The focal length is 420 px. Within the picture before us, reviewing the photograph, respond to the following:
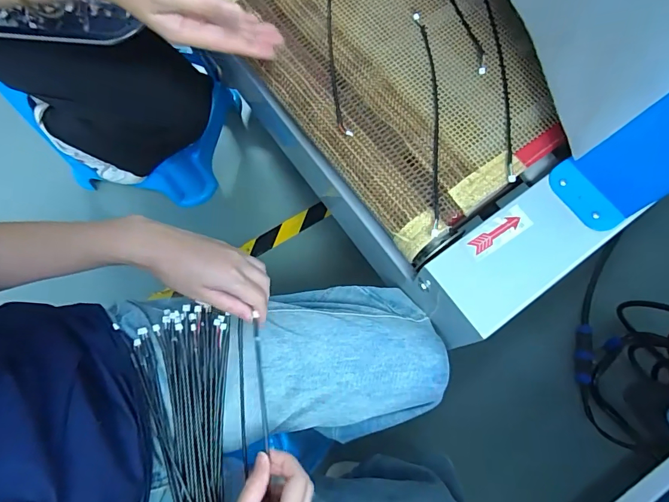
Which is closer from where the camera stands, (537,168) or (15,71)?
(537,168)

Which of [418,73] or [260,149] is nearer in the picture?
[418,73]

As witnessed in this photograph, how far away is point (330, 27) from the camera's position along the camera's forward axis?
0.48 m

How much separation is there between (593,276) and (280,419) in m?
0.86

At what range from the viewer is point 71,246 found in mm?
355

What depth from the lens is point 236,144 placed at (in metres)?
1.08

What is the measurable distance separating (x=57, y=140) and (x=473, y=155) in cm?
79.7

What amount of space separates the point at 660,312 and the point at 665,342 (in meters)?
0.07

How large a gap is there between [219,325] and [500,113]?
0.38m

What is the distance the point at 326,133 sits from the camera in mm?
454

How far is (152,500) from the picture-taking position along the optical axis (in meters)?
0.40

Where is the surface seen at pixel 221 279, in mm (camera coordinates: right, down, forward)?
(-100, 25, 378)

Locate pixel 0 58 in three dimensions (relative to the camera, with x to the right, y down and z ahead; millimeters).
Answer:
(-452, -262, 582)

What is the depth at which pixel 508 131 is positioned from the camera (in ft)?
1.47

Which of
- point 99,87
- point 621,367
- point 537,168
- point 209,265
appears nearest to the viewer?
point 209,265

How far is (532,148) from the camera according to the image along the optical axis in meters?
0.44

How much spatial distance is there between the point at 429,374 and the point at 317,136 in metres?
0.28

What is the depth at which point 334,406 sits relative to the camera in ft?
1.44

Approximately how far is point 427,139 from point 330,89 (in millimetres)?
120

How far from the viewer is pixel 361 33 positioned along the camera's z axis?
482 mm

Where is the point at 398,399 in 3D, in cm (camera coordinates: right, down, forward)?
(6.7, 15.5, 43.9)

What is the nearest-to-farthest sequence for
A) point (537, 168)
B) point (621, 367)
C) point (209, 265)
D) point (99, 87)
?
point (209, 265), point (537, 168), point (99, 87), point (621, 367)

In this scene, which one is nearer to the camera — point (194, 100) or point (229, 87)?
point (194, 100)
